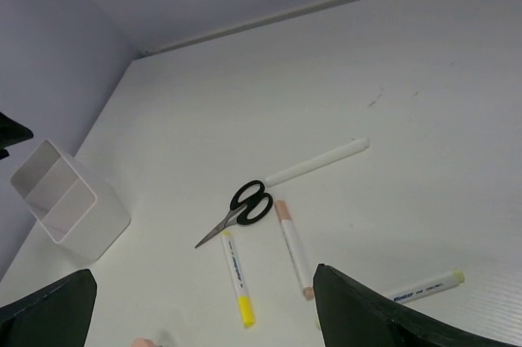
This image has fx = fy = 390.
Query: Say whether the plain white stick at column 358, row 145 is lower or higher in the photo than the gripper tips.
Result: higher
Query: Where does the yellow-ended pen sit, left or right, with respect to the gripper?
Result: right
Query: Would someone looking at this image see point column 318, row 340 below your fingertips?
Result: yes
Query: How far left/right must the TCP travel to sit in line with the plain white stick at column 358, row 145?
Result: 15.6 centimetres to the right
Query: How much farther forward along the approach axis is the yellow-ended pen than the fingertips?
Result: approximately 11.2 centimetres
